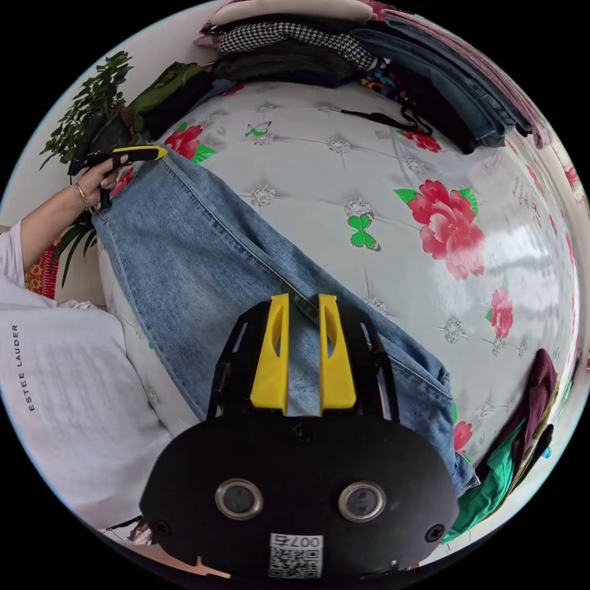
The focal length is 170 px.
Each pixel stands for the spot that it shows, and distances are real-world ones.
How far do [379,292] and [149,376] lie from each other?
1.644ft

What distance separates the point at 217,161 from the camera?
28.1cm

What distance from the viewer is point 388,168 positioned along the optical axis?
0.238m

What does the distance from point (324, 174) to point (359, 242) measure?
0.460ft

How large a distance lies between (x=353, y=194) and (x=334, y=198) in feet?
0.110

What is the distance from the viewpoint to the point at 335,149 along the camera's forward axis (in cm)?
25.1

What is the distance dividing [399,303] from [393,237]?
10.5 cm

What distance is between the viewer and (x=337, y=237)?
25.0 centimetres

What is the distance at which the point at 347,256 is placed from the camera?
24.7 centimetres

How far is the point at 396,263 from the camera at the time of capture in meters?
0.237

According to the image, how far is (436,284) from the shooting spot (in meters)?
0.227

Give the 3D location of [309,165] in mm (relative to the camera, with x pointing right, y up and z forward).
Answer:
(23, 247, 257)

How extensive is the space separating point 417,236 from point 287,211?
0.725 feet

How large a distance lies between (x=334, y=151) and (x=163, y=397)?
0.625 metres

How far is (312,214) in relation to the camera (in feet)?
0.836

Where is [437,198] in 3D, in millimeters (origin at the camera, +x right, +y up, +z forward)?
(267, 196, 225)

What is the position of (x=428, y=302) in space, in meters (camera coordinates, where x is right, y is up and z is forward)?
(0.210, -0.001, 0.229)

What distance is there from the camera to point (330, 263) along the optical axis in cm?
25.0
